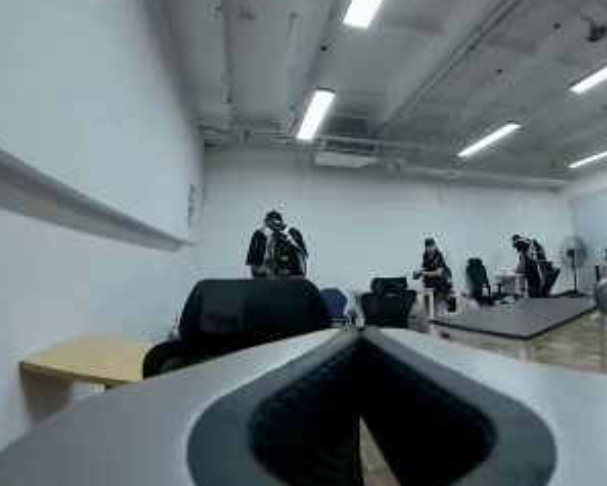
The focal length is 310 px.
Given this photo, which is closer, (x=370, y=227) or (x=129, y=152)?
(x=129, y=152)

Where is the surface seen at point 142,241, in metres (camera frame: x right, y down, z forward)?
(-1.393, 0.024, 2.596)

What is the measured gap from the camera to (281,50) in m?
2.695

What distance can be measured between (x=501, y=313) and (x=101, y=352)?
2.391 metres

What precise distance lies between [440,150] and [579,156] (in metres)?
3.723

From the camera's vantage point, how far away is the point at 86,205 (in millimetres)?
1625

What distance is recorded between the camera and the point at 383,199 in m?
4.966

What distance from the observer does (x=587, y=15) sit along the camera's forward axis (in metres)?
1.806

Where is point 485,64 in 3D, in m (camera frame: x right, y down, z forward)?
(2.227, -2.168, 2.959)

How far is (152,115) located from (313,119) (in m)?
1.668

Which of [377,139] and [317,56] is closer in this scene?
[317,56]

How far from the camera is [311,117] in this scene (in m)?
3.128

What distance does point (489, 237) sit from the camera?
17.112ft

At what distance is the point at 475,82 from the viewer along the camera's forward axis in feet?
11.003

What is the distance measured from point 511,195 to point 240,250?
17.409 ft

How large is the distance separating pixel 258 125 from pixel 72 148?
3.321 metres

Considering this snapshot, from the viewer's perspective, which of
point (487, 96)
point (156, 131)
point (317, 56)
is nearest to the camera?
point (156, 131)

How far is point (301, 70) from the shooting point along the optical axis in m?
2.909

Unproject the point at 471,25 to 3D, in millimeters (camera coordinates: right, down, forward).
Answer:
(1559, -2035, 2171)

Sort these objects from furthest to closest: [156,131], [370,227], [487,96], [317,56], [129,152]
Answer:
[370,227], [487,96], [317,56], [156,131], [129,152]

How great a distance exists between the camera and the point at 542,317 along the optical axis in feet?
5.107

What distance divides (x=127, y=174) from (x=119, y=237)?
0.514m

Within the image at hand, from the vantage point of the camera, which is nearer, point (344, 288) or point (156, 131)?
point (156, 131)
